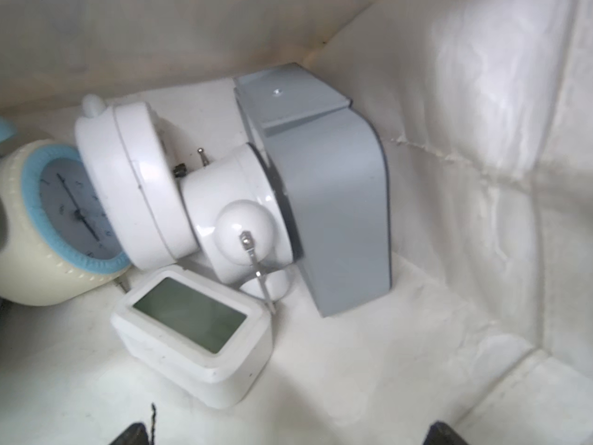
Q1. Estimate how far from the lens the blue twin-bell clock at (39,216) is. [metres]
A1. 0.162

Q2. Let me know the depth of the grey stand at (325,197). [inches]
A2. 5.3

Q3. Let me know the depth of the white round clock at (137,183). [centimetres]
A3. 16.5

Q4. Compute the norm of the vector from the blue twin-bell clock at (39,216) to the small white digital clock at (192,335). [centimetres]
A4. 9.6

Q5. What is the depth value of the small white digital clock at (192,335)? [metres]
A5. 0.167

